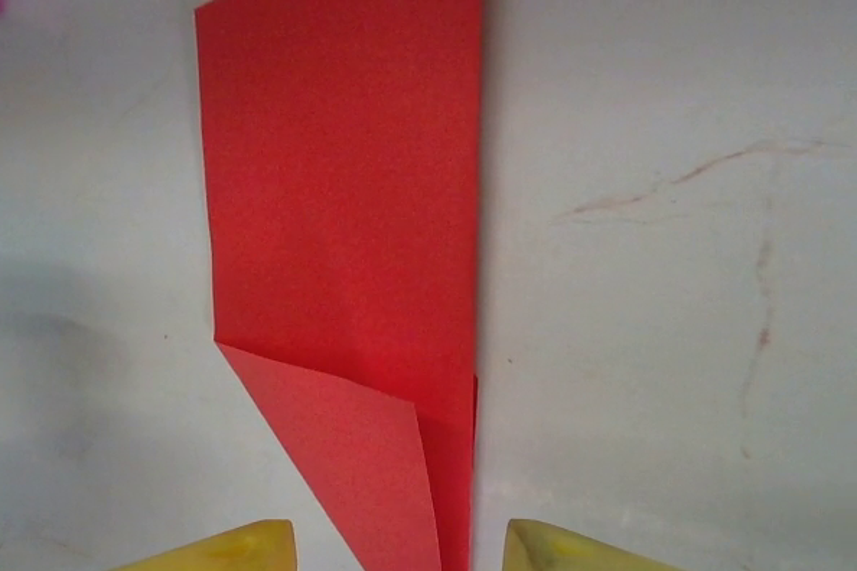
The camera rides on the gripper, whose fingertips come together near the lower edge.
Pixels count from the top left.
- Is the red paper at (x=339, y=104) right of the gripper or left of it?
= left
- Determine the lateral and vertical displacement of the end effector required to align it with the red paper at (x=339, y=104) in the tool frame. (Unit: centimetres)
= left by 1.6, up by 6.2
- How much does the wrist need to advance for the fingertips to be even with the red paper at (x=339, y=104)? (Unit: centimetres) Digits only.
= 9.5
